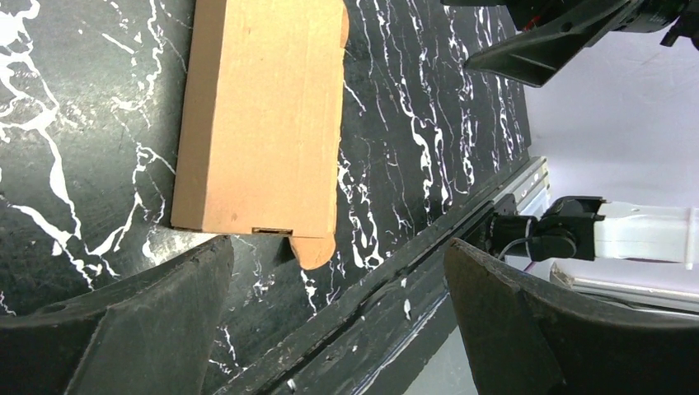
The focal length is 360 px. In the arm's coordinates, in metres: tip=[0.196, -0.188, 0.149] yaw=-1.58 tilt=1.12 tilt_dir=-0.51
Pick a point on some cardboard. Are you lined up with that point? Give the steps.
Cardboard: at (255, 180)
Going straight down, the gripper lands at: (200, 231)
Gap right in the picture ≈ 0.012 m
Gap up in the picture ≈ 0.032 m
Picture right, in the arm's axes = (cos(yaw), sin(yaw)) = (cos(-1.58), sin(-1.58)) = (-0.009, -1.000)
Picture up, in the arm's axes = (-sin(yaw), cos(yaw)) = (1.000, -0.009)
Move = gap right × picture right + gap up × picture up = 0.012 × (-0.009, -1.000) + 0.032 × (1.000, -0.009) = (0.032, -0.012) m
Goal = tip + move = (0.196, -0.188) + (0.032, -0.012) = (0.228, -0.200) m
Distance to move = √(0.032² + (-0.012)²) = 0.034 m
Lined up (within 0.02 m)? 0.034 ≥ 0.02, so no
